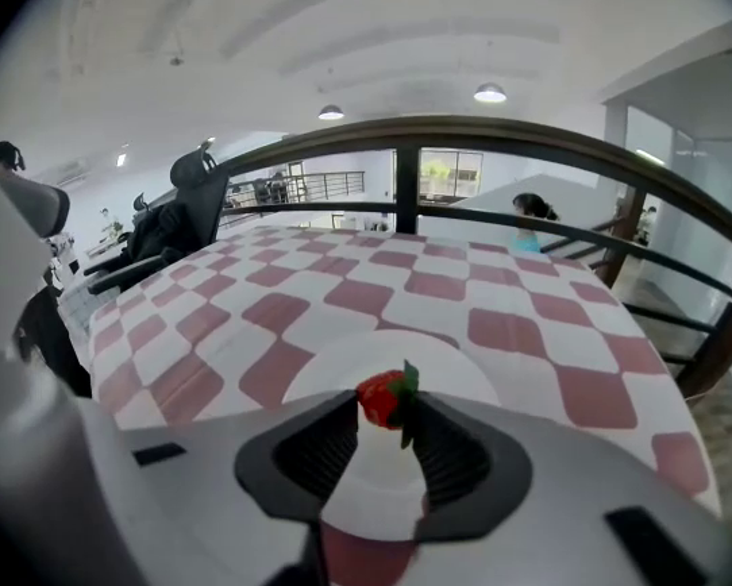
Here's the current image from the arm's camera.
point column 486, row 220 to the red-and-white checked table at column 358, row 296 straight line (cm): 41.2
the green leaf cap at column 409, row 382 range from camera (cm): 9.9
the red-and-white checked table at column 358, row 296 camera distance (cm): 26.3
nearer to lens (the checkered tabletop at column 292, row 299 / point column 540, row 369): point column 540, row 369
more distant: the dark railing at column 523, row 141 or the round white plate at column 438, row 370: dark railing
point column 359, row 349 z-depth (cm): 17.9
